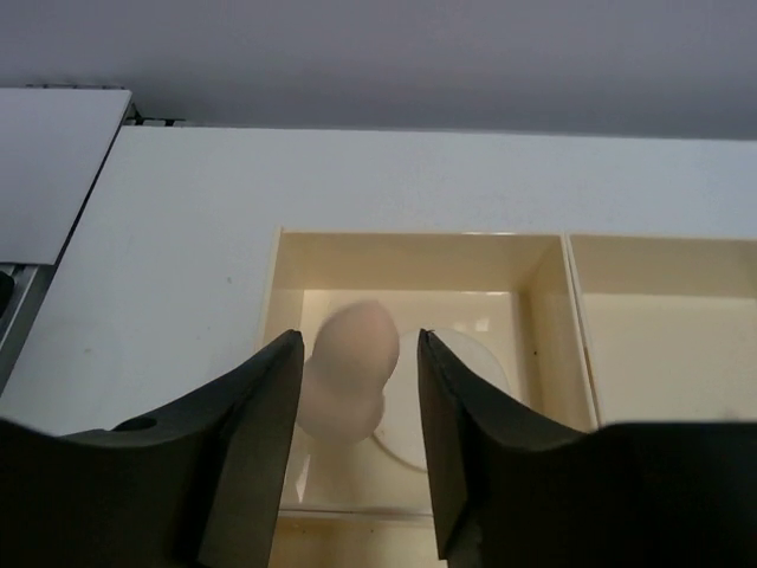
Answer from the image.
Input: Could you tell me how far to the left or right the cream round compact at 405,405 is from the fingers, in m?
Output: Right: 0.022 metres
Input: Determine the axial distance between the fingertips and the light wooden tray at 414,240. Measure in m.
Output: Roughly 0.114 metres
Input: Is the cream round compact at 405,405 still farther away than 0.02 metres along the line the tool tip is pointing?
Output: Yes
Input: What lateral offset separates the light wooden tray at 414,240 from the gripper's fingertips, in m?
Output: Right: 0.027 metres
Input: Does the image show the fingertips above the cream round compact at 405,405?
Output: Yes
